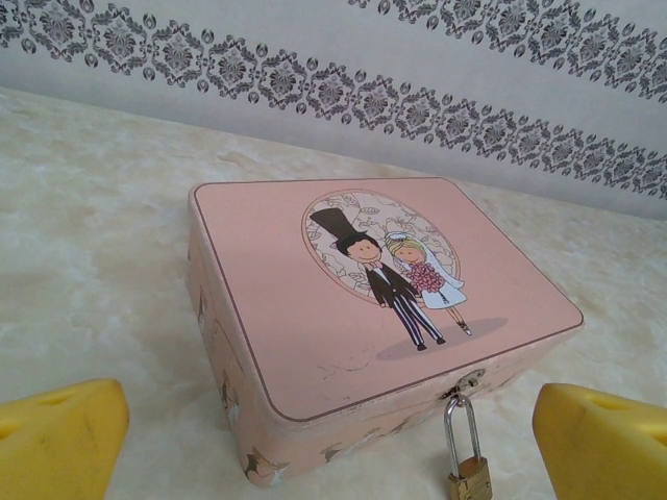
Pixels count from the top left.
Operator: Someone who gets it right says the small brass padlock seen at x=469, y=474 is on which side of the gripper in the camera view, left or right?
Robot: right
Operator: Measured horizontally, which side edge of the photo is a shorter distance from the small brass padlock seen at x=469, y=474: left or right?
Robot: right
